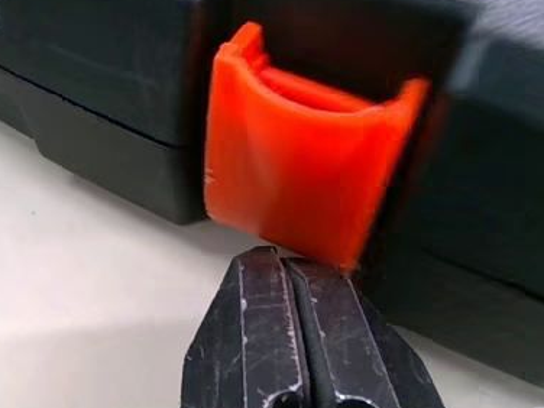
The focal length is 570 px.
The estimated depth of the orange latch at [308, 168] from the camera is 0.080 m.
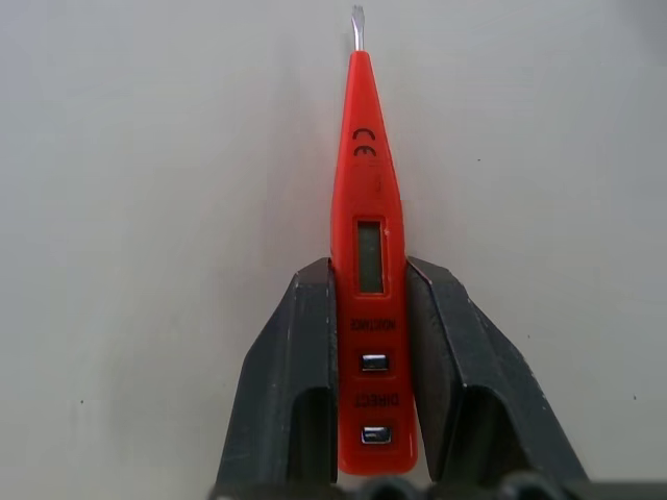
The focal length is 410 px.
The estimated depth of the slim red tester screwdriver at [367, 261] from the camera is 0.088 m.
